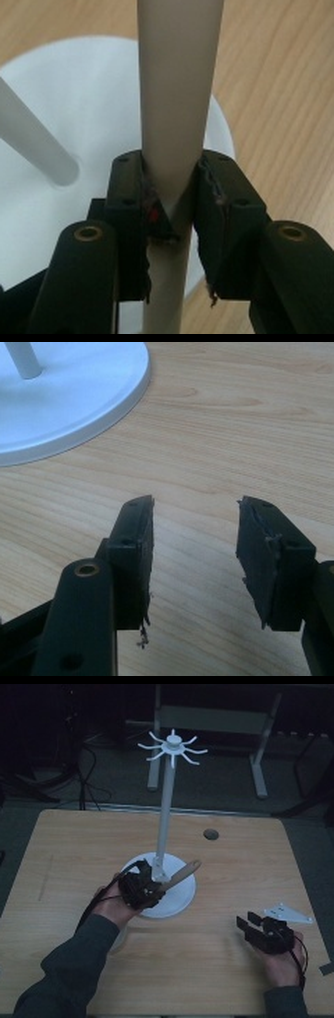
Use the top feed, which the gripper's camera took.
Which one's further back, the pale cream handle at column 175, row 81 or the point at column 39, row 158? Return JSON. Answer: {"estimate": "point at column 39, row 158"}
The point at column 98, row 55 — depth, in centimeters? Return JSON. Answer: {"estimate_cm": 24.2}
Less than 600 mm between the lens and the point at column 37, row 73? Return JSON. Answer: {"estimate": true}
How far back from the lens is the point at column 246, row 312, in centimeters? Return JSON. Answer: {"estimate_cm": 18.6}
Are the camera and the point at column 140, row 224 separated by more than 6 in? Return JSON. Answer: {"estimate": false}
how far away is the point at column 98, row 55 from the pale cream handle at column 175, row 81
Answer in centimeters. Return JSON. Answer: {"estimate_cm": 18.2}
